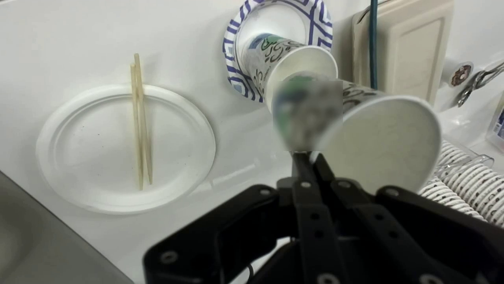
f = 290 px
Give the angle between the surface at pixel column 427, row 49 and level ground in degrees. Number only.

2

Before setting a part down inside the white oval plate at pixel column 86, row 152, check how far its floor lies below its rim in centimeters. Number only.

1.4

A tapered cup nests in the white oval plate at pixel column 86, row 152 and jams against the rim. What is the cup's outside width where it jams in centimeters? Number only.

20.7

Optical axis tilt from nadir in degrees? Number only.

42

